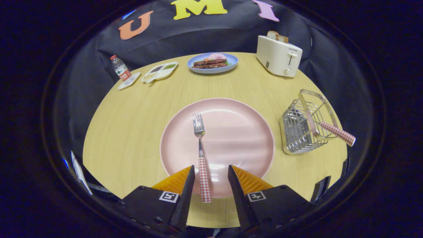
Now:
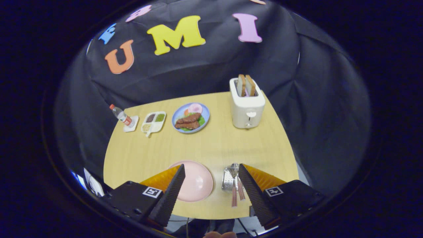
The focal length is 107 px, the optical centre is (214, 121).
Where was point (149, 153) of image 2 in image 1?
[144, 104]
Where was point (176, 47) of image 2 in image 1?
[197, 13]
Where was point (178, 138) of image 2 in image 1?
[195, 81]
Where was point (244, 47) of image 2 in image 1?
[263, 21]
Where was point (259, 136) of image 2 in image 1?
[297, 86]
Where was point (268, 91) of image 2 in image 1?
hidden
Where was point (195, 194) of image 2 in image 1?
hidden
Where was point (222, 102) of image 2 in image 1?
[247, 57]
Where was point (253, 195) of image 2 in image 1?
on the gripper
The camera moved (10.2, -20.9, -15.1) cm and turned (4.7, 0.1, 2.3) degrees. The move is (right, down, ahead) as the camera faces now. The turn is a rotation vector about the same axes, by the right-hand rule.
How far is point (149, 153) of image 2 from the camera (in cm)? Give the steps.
In image 1: (144, 104)
Lens distortion: too large to triangulate
Depth by eye: about 42.3 cm
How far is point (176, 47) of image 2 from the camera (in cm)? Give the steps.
In image 1: (197, 13)
Lens distortion: too large to triangulate
Depth by eye: about 44.7 cm
